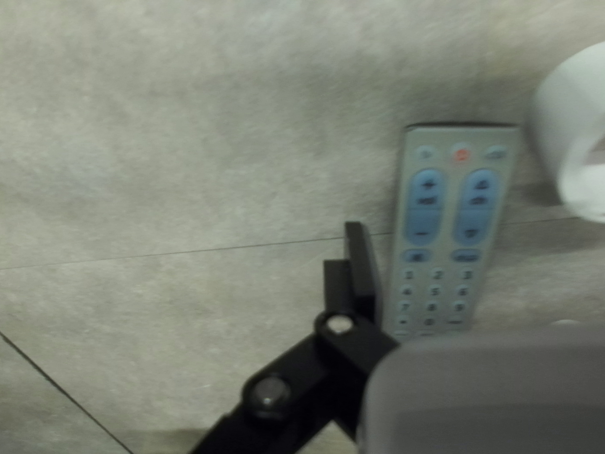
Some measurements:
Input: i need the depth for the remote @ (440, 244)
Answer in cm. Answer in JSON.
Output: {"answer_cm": 20.9}
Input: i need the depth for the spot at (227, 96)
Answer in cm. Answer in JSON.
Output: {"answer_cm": 18.8}
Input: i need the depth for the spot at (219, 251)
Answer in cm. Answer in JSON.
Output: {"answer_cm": 25.3}
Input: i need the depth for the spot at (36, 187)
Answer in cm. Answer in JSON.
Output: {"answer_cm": 22.8}
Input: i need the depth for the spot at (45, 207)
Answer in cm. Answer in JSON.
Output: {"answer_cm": 23.8}
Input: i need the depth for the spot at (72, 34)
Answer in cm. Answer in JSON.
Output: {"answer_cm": 17.5}
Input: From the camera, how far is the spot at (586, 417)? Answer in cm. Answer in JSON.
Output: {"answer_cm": 6.4}
